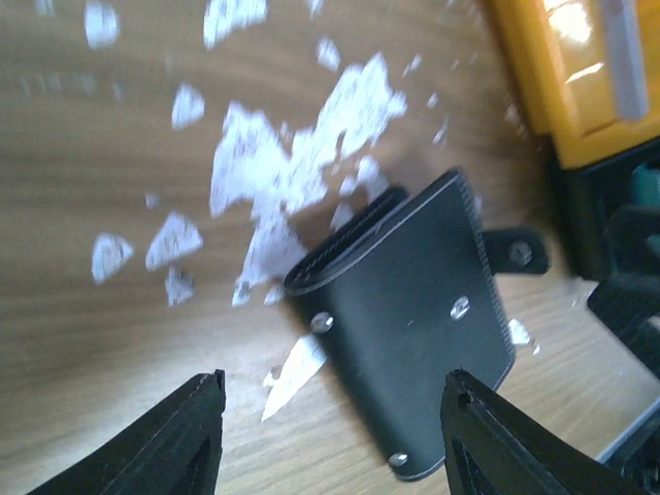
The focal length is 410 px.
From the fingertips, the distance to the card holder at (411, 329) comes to 0.06 meters.
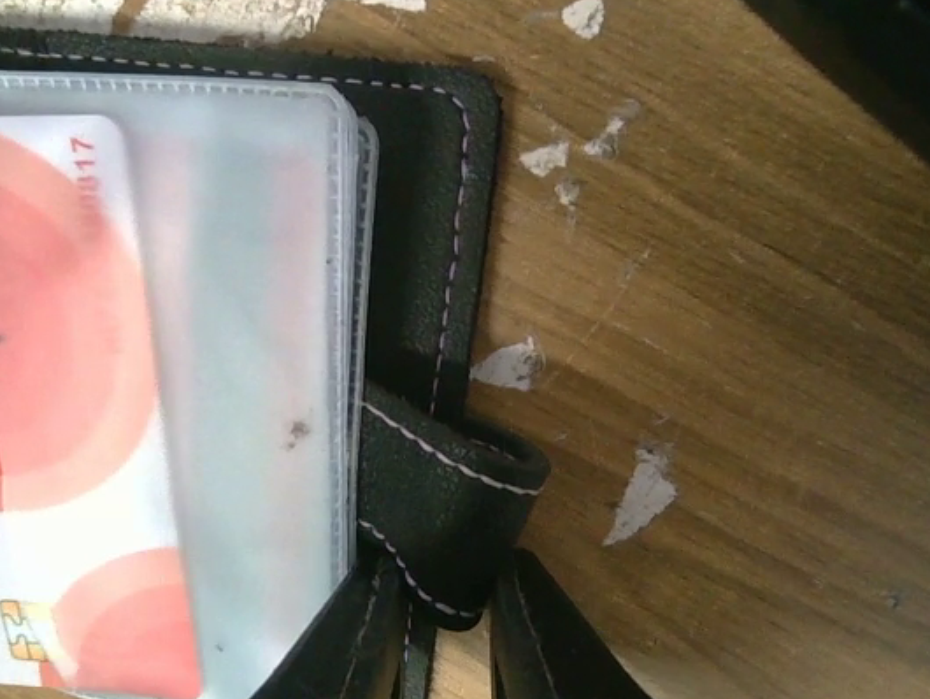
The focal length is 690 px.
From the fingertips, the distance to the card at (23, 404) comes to 0.06 meters.
